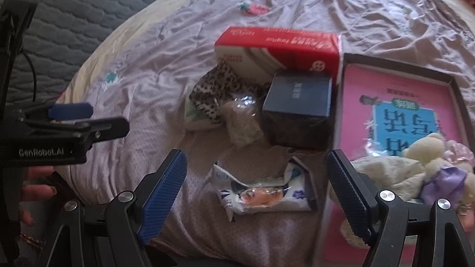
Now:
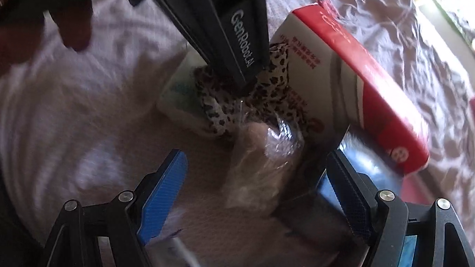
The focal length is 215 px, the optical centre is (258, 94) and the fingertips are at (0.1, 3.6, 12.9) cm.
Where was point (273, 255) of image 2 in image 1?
[281, 163]
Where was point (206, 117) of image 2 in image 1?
[207, 116]
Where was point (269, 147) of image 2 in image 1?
[236, 109]
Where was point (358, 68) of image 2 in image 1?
[261, 45]
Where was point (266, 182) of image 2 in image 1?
[247, 126]
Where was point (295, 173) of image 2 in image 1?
[260, 114]
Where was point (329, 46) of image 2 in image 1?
[240, 46]
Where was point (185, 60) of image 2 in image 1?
[186, 101]
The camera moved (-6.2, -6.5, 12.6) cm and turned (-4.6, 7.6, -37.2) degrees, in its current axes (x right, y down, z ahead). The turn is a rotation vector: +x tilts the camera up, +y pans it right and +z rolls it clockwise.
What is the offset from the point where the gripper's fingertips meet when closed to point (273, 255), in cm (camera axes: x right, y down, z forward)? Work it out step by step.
Match in image 1: (281, 163)
Lens distortion: too large to triangulate
Estimated depth ≈ 13.1 cm
Right of the camera ≈ 1.2 cm
Down from the camera ≈ 12.3 cm
Offset = (right, down, depth) - fingertips = (1.2, 12.3, 13.1) - (0.1, 3.6, 12.9) = (1.1, 8.7, 0.2) cm
Would closing now pinch that exact spot? no
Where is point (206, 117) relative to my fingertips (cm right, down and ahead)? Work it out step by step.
Match in image 1: (207, 116)
Lens distortion: small
Without the rotation = (207, 116) rotated by (4.6, -7.6, 37.2) degrees = (180, 54)
Disparity in y = 54 - 117 = -63 px
Pixels from centre = 54 - 94 = -40 px
Depth = (focal length * move down - pixels from centre * move ahead) / disparity = (215 * (-6.5) - (-40) * 12.6) / (-63) = (-1397.5 - (-504)) / (-63) = -893.5 / (-63) = 14.2 cm
Right of the camera = (x - centre x) * depth / focal length = (206 - 258) * 14.2 / 215 = -3.4 cm
Down from the camera = (y - centre y) * depth / focal length = (117 - 94) * 14.2 / 215 = 1.5 cm
Offset = (right, down, depth) - fingertips = (-3.4, 1.5, 14.2) - (0.1, 3.6, 12.9) = (-3.5, -2.1, 1.3) cm
Would closing now pinch that exact spot? no
